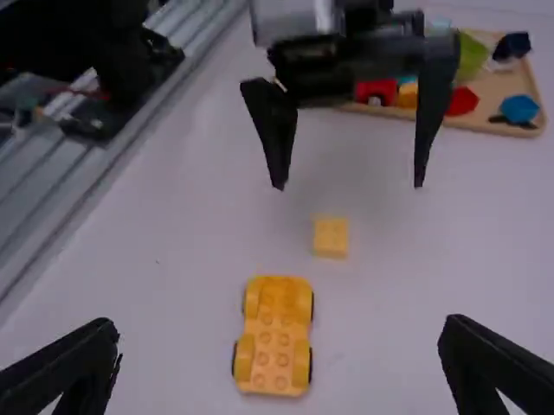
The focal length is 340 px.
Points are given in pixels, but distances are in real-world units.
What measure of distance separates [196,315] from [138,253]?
0.092 meters

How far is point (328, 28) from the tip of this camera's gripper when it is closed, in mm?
142

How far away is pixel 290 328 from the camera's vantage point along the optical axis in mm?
273

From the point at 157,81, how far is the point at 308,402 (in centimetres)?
41.0

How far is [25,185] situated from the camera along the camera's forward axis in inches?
14.16

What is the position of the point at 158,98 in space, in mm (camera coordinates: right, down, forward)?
(-158, -150, 449)

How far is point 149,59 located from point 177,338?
0.349 m

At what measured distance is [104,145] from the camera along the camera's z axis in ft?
1.269

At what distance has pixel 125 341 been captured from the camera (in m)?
0.290

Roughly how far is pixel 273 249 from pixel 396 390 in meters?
0.162

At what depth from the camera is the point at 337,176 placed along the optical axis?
0.401 meters

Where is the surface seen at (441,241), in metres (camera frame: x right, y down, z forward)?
(0.168, 0.031, 0.346)

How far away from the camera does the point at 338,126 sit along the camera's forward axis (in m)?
0.455

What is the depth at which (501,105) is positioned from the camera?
0.447 metres

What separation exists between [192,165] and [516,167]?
0.393 m

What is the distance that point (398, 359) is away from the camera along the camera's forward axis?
0.279m

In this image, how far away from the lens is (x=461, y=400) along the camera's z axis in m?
0.084

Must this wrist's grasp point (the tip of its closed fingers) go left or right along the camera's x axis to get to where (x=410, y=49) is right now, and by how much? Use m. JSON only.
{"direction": "right", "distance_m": 0.076}

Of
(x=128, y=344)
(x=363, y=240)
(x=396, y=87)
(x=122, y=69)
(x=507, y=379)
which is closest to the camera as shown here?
(x=507, y=379)

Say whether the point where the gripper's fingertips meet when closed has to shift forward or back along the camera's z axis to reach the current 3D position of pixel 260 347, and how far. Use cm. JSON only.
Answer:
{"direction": "forward", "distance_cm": 16.9}

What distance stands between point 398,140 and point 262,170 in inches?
7.17

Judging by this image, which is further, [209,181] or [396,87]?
[396,87]

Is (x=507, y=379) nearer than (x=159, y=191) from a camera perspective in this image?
Yes

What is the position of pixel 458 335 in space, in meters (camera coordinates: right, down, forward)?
(0.046, 0.032, 0.085)

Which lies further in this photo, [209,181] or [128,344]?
[209,181]

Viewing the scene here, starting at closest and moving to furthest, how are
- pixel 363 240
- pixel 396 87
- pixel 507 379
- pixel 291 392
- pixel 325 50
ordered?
pixel 507 379, pixel 325 50, pixel 291 392, pixel 363 240, pixel 396 87

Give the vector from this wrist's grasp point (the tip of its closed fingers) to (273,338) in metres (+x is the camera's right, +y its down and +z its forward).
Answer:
(-0.004, 0.066, 0.174)
